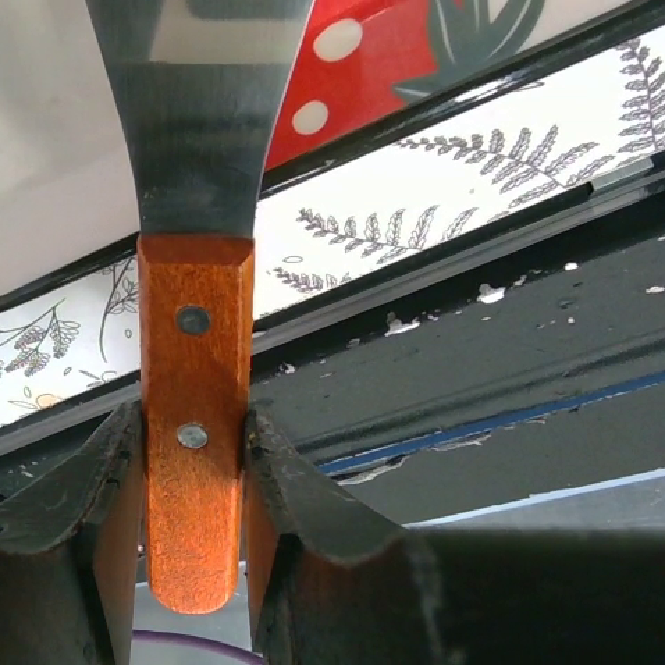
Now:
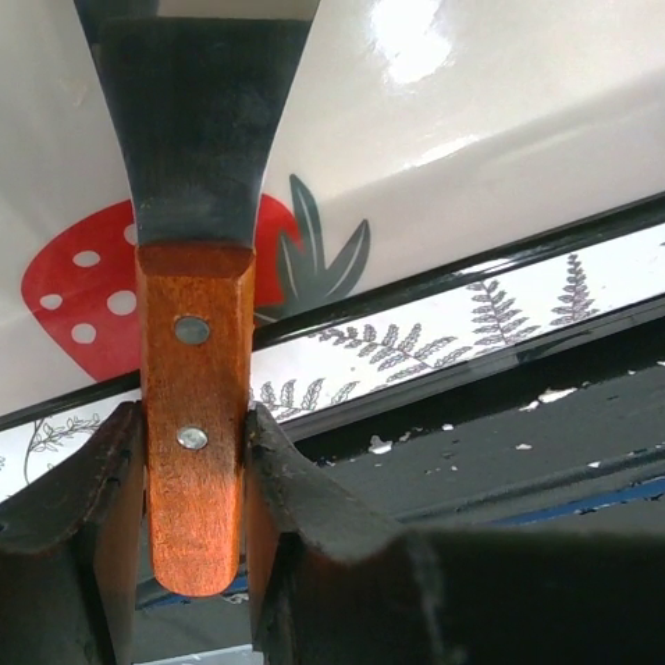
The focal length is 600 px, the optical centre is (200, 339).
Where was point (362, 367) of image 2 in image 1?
[482, 189]
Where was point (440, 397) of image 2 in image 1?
[568, 230]
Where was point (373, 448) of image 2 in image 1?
[482, 297]
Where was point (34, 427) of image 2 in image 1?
[112, 283]
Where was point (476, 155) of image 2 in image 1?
out of view
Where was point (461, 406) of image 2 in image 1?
[592, 236]
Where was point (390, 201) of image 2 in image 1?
out of view
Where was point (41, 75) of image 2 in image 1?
out of view
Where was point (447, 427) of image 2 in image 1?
[570, 267]
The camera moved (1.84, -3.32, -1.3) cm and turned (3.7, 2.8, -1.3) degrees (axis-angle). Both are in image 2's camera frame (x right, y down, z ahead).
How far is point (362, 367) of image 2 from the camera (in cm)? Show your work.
In image 1: (482, 189)
Lens distortion: small
Corrected for the turn = (482, 189) rotated by (-3.7, -2.8, 1.3) degrees = (446, 238)
Shift in y = 238 - 367 = -129 px
Pixels from centre = 238 - 339 = -101 px
Depth = (focal length * move down - pixels from centre * move ahead) / shift = (600 * (-3.32) - (-101) * (-1.3)) / (-129) = (-1992 - 131.3) / (-129) = -2123.3 / (-129) = 16.5 cm
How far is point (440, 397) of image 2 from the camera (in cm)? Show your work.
In image 1: (568, 230)
Lens distortion: small
Corrected for the turn = (568, 230) rotated by (-3.7, -2.8, 1.3) degrees = (528, 280)
Shift in y = 280 - 397 = -117 px
Pixels from centre = 280 - 339 = -59 px
Depth = (focal length * move down - pixels from centre * move ahead) / shift = (600 * (-3.32) - (-59) * (-1.3)) / (-117) = (-1992 - 76.7) / (-117) = -2068.7 / (-117) = 17.7 cm
